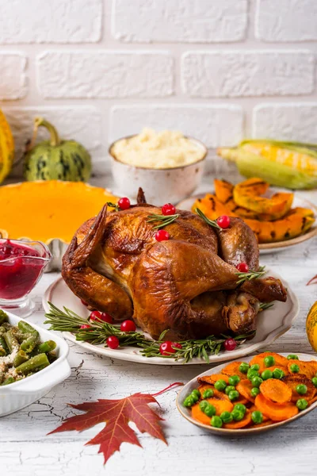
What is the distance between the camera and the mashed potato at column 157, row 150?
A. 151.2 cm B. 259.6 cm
A.
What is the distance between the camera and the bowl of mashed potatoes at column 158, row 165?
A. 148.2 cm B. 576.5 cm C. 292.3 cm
A.
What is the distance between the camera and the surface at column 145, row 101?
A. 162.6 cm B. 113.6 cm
A.
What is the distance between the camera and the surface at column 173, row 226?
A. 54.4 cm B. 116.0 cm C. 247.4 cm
B.
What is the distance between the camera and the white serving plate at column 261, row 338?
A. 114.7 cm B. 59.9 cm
A.
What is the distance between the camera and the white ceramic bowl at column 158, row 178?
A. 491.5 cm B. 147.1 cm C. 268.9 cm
B.
